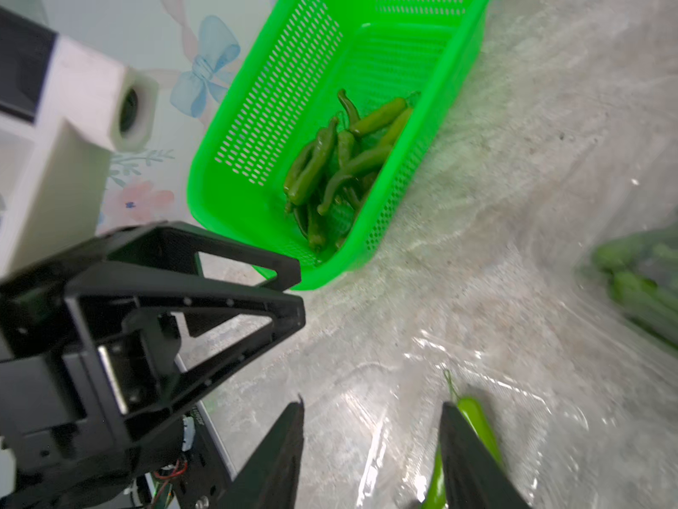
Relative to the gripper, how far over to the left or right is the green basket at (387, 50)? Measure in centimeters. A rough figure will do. 1 right
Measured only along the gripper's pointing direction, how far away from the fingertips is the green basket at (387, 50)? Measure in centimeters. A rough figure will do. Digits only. 40
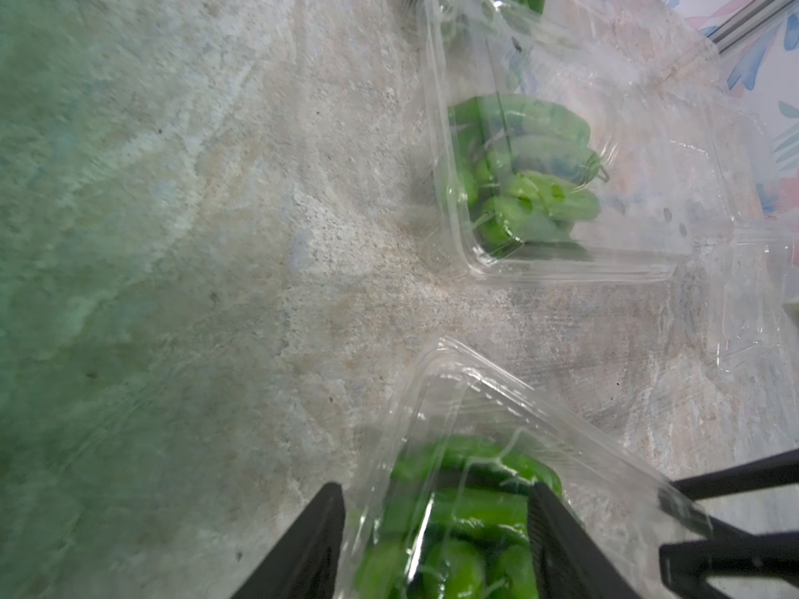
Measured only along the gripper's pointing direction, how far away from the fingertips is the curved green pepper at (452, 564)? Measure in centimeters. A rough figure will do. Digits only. 1
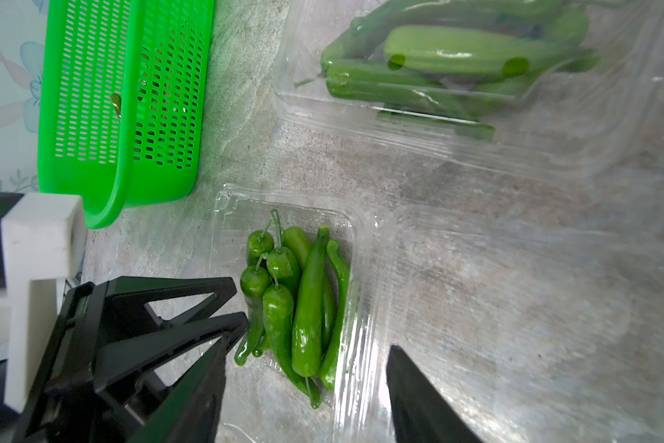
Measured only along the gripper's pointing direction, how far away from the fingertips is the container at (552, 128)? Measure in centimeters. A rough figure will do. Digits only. 9
